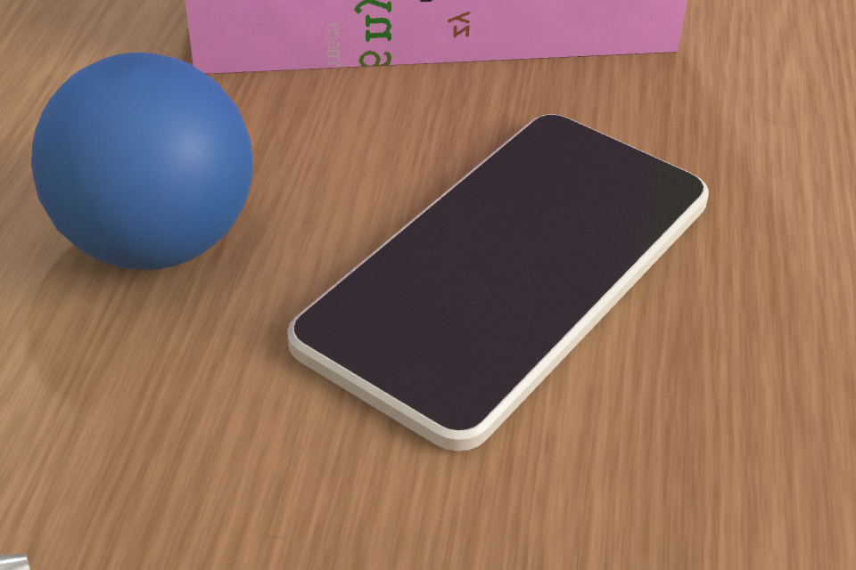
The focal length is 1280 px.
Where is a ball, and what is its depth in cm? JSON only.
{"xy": [142, 161], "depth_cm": 36.4}
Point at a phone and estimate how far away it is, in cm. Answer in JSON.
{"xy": [497, 280], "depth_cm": 39.8}
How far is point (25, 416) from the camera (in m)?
0.365
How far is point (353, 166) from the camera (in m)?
0.450
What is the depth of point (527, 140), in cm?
45.0
